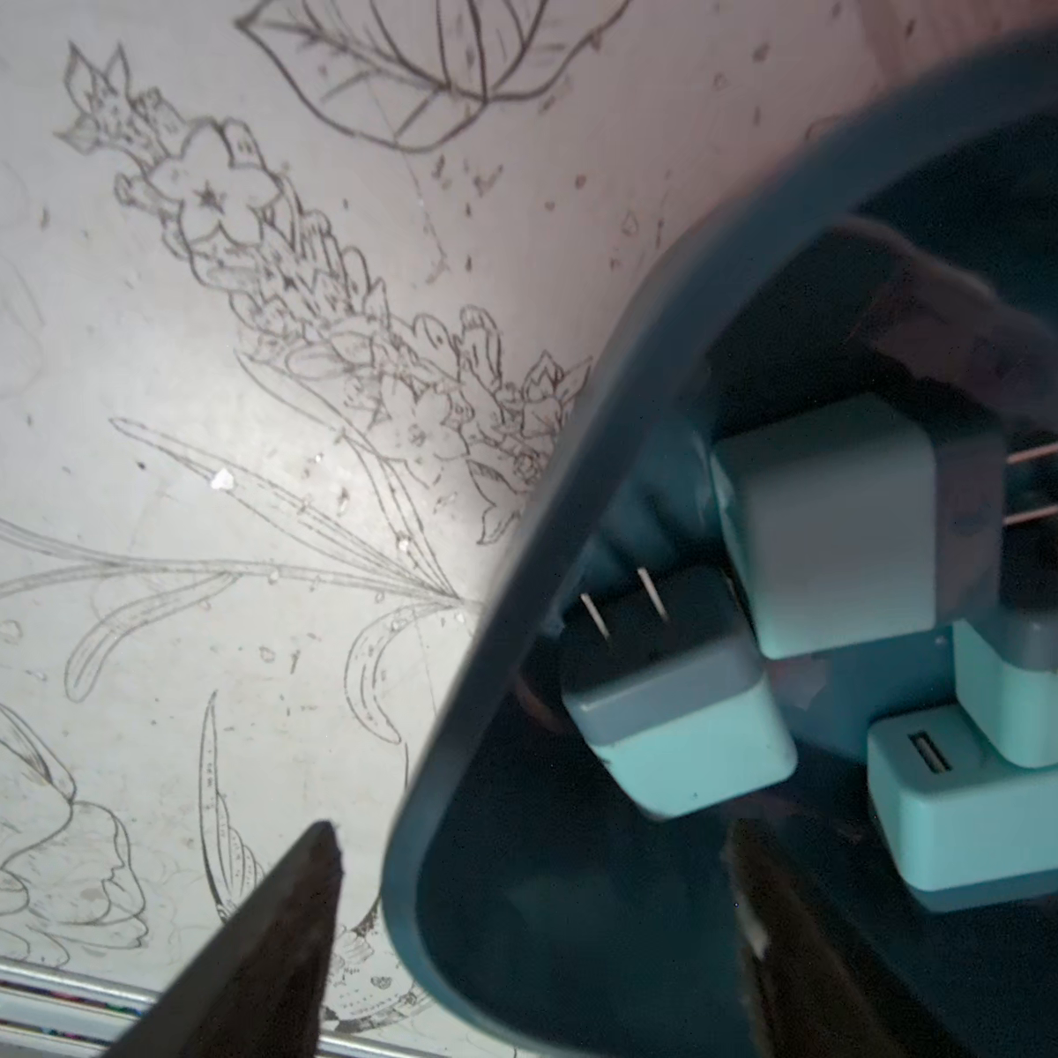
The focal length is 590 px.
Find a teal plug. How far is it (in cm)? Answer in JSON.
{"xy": [665, 681], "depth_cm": 11.8}
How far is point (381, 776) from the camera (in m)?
0.176
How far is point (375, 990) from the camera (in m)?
0.229
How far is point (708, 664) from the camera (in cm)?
11.7
